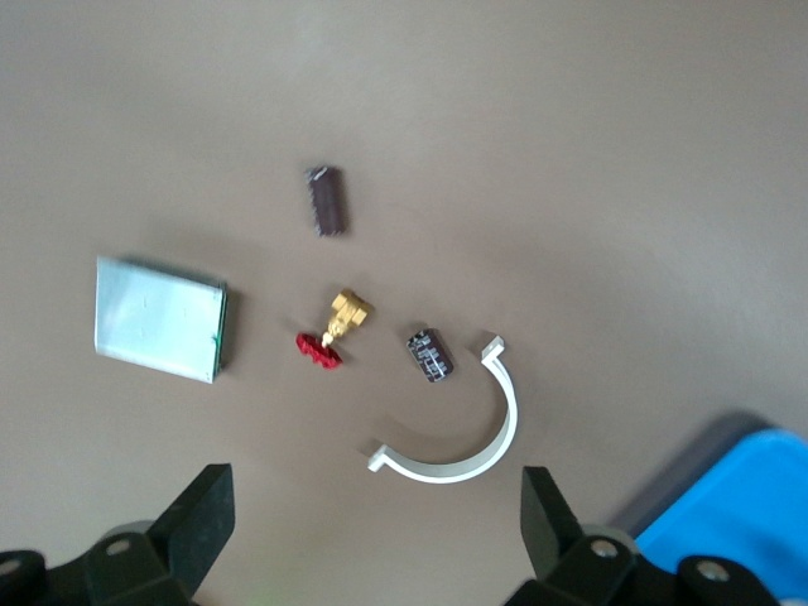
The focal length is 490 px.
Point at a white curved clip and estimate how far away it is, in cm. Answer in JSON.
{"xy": [463, 470], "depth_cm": 52.1}
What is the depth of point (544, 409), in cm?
51.3
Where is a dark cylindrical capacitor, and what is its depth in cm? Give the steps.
Location: (427, 350)
Endpoints: (418, 332), (444, 378)
Apparent size = sqrt((444 - 418)^2 + (378 - 332)^2) = 53 px
True size: about 5.2 cm
Depth = focal length * true size / apparent size = 490 * 5.2 / 53 = 48.1 cm
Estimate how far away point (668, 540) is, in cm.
54.1
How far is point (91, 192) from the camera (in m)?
0.49
